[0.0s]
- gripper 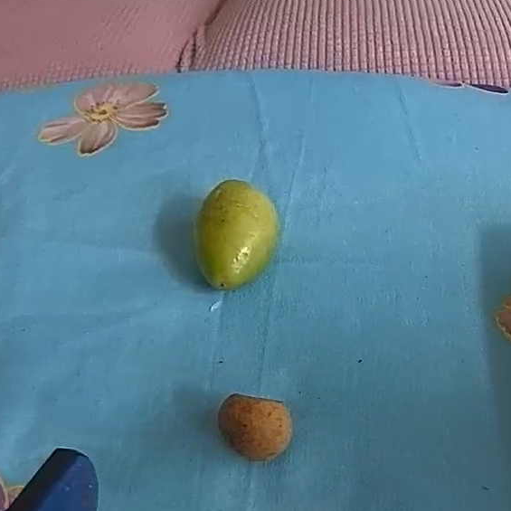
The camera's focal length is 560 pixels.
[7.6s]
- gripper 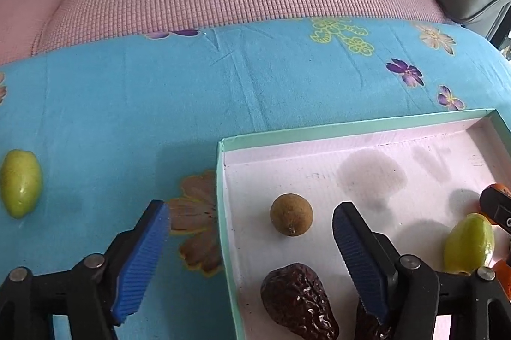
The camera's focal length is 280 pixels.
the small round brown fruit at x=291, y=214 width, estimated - 0.026 m
